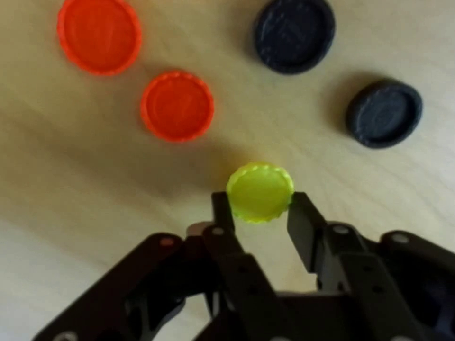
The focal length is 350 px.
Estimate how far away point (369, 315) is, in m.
0.08
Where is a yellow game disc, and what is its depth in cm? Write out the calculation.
Pixel: (260, 183)
Opposite edges: (229, 200), (292, 181)
Span in the image = √((292 − 229)² + (200 − 181)²) = 66 px
Actual span ≈ 3.0 cm
Distance = focal length × actual span / span in the image = 350 × 3.0 / 66 = 15.9 cm
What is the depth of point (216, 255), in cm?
10.9
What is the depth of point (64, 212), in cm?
18.5
